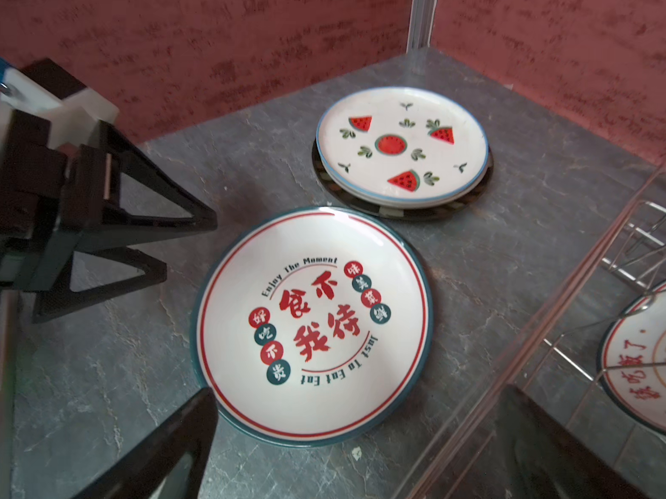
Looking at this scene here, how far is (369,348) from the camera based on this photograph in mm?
238

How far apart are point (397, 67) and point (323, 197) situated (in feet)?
1.151

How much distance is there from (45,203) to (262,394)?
0.544 feet

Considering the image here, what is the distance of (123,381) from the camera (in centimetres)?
25.1

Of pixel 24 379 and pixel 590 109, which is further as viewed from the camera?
pixel 590 109

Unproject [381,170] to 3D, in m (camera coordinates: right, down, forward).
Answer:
(0.058, -0.087, 0.330)

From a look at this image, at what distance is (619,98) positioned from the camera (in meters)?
0.371

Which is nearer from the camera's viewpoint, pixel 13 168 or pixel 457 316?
pixel 13 168

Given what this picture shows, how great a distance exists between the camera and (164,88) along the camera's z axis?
1.487 ft

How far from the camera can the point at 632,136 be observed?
0.377 metres

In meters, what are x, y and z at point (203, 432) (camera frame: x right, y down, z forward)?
(-0.040, 0.053, 0.094)

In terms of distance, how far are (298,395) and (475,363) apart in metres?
0.147

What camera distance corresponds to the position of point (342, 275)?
27.8 centimetres

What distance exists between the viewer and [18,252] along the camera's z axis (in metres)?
0.130

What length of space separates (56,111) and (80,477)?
0.765 feet

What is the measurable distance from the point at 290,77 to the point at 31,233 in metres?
0.510

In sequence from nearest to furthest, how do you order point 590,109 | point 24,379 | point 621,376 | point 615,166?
point 621,376 < point 24,379 < point 615,166 < point 590,109

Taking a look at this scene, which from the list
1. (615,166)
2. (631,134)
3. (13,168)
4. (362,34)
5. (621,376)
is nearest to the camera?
(13,168)

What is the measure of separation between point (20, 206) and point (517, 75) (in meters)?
0.636

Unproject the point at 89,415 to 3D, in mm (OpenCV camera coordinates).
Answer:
(-188, 121, 239)

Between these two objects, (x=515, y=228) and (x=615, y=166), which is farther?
(x=615, y=166)

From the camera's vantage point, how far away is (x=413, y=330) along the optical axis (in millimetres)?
231

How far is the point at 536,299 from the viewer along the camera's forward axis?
26.1cm
